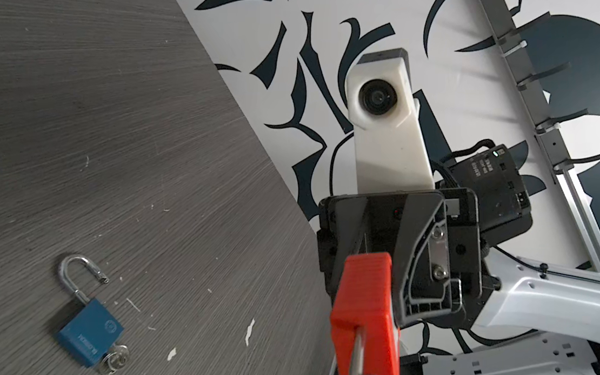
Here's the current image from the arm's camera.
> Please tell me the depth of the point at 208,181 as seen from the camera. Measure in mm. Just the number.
516
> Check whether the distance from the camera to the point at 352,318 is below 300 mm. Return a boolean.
true
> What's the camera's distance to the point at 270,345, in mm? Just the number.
474
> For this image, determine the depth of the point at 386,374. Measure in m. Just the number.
0.119
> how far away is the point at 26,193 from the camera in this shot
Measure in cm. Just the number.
32.3
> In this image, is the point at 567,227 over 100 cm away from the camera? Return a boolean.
false
